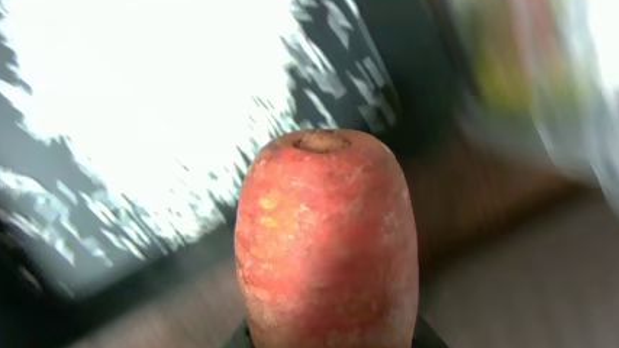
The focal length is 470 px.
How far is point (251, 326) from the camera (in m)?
0.078
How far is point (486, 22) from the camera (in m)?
0.198
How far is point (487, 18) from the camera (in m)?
0.198
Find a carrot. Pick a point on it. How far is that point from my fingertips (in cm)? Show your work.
Where the fingertips would meet: pixel (322, 338), depth ≈ 9.5 cm
Carrot: pixel (328, 271), depth ≈ 6.8 cm
Ahead = object depth − fingertip depth = 6.8 − 9.5 = -2.7 cm
Right of the fingertips ≈ 0.1 cm
Down from the fingertips ≈ -1.9 cm
Distance = √(ahead² + right² + down²) = √((-2.7)² + 0.1² + (-1.9)²) = 3.3 cm
